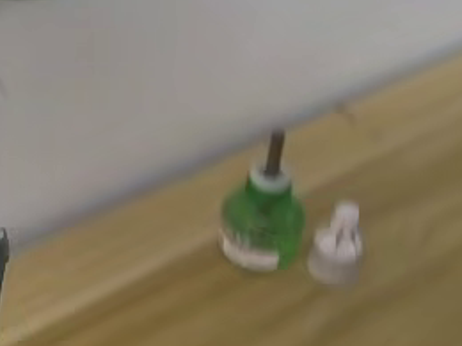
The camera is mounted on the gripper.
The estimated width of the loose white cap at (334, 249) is 2.5 centimetres.
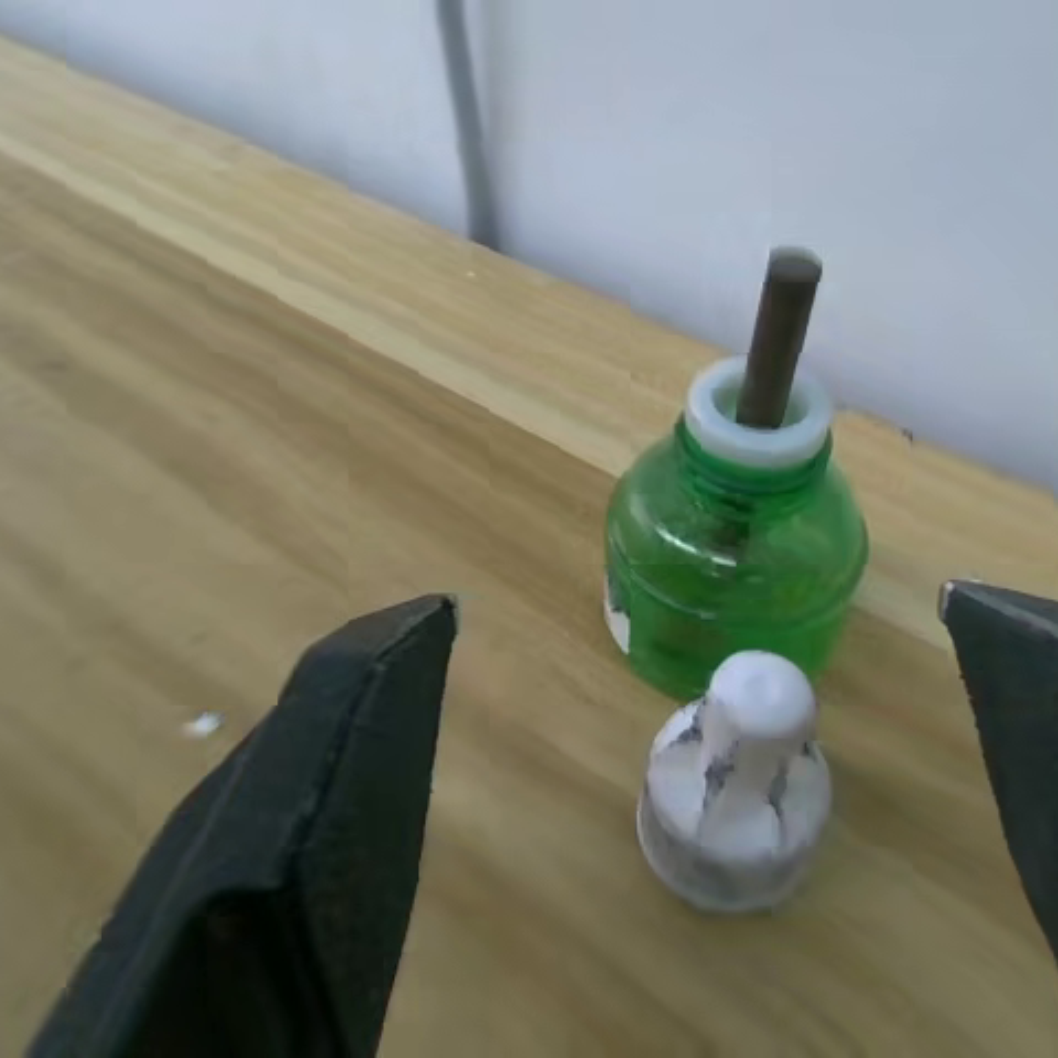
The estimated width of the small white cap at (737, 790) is 2.6 centimetres.
